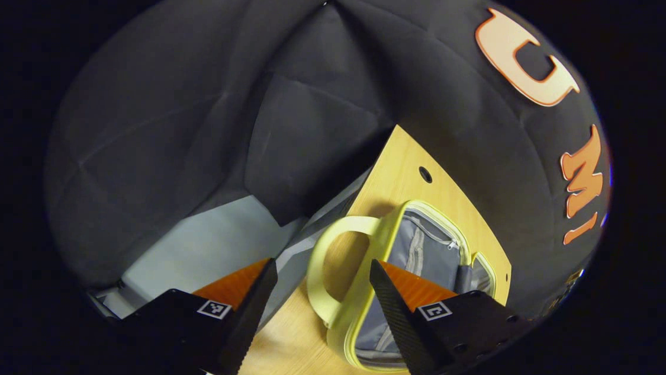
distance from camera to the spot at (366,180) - 34.3 centimeters
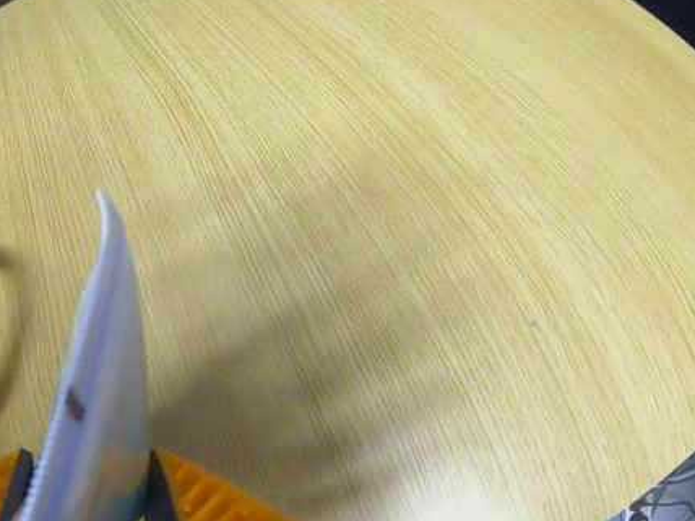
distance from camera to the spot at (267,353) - 28.7 centimeters
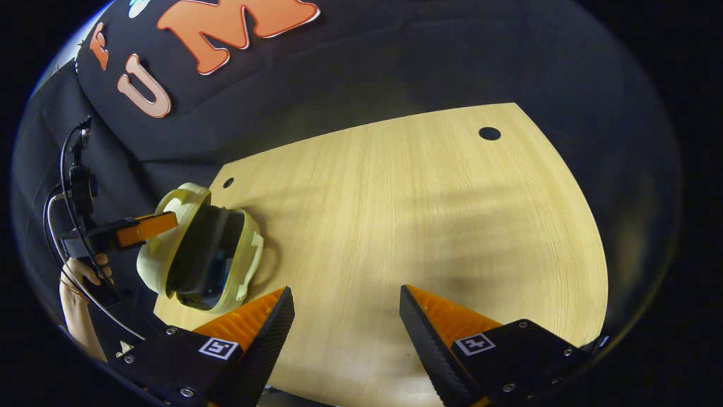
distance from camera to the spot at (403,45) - 35.3 centimeters
